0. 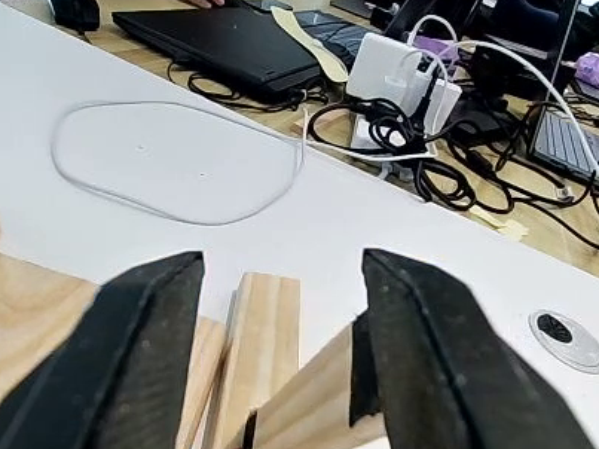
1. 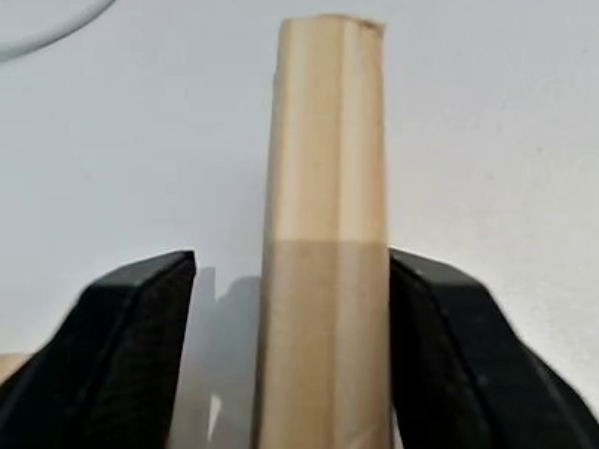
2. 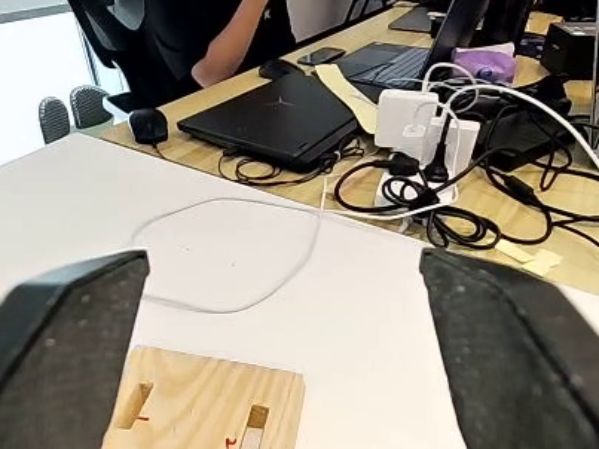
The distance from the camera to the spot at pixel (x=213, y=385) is 310 mm.
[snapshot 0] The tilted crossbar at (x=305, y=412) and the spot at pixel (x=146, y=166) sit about 274 mm from each other.
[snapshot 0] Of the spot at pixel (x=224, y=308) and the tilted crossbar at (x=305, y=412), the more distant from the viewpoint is the spot at pixel (x=224, y=308).
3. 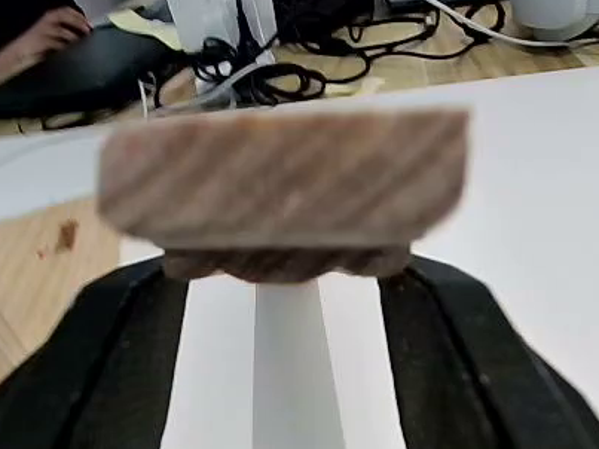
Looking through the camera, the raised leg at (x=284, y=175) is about 63 mm away.
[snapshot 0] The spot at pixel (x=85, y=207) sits 297 mm from the camera.
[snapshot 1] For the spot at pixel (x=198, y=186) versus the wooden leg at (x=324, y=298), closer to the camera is the wooden leg at (x=324, y=298).
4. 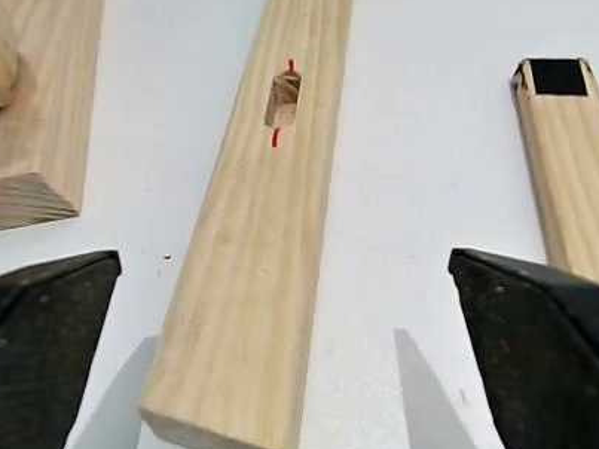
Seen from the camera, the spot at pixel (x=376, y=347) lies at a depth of 124 mm.
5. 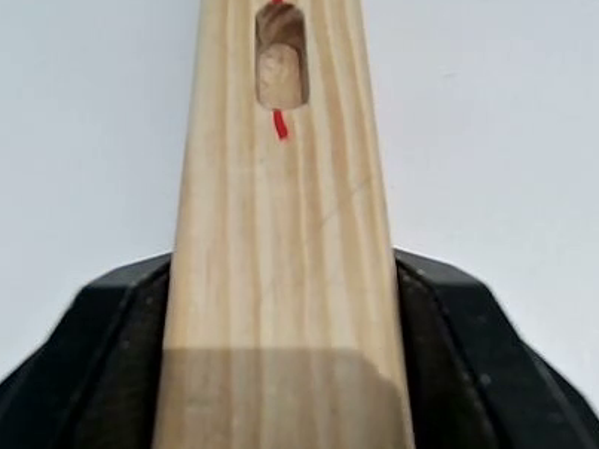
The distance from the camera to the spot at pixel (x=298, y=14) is 108 mm.
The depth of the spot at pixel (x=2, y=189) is 110 mm.
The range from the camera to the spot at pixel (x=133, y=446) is 67 mm.
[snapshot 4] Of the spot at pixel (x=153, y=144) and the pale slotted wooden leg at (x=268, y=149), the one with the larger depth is the spot at pixel (x=153, y=144).
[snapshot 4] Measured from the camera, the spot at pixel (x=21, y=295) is 66 mm away.
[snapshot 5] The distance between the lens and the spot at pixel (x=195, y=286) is 77 mm.
